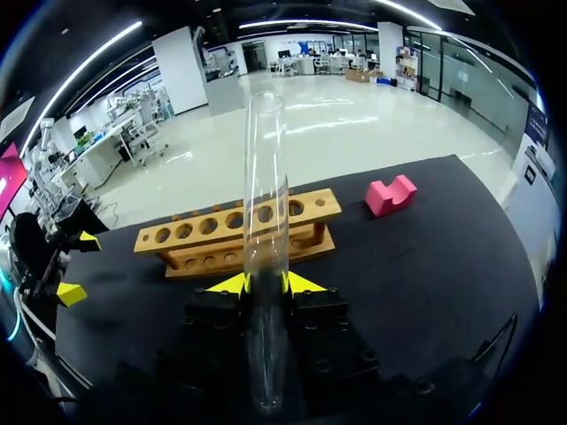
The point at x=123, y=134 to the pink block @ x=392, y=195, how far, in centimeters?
361.9 cm.
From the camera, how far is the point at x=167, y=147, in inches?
105.3 in.
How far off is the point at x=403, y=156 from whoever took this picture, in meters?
1.697 m.
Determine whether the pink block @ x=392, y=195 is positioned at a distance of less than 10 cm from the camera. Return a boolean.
False
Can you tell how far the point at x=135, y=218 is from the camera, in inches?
61.6 in.
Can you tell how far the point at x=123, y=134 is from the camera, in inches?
89.8 in.
